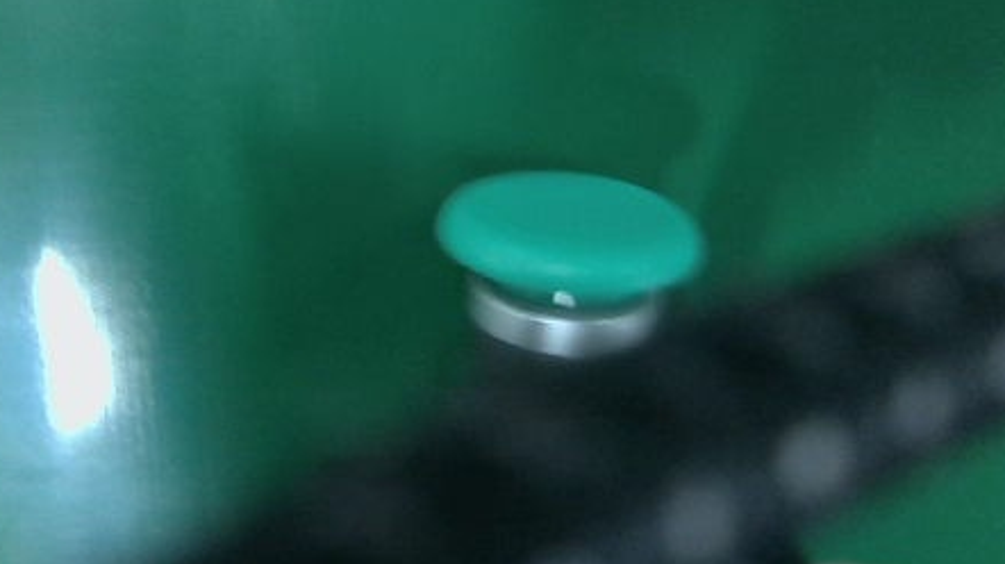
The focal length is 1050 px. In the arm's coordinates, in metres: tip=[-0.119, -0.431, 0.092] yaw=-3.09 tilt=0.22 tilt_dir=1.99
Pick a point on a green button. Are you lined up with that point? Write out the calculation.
Green button: at (592, 239)
Where the gripper would land: (501, 403)
Gap right in the image ≈ 0.011 m
Gap up in the image ≈ 0.039 m
Image right, in the arm's axes = (cos(yaw), sin(yaw)) = (cos(-3.09), sin(-3.09)) = (-0.999, -0.052)
Image up, in the arm's axes = (-sin(yaw), cos(yaw)) = (0.052, -0.999)
Move = gap right · image right + gap up · image up = 0.011 · (-0.999, -0.052) + 0.039 · (0.052, -0.999) = (-0.009, -0.040) m
Goal = tip + move = (-0.119, -0.431) + (-0.009, -0.040) = (-0.128, -0.471) m
Length of the move = √((-0.009)² + (-0.040)²) = 0.041 m
Lined up (within 0.02 m)? 0.041 ≥ 0.02, so no
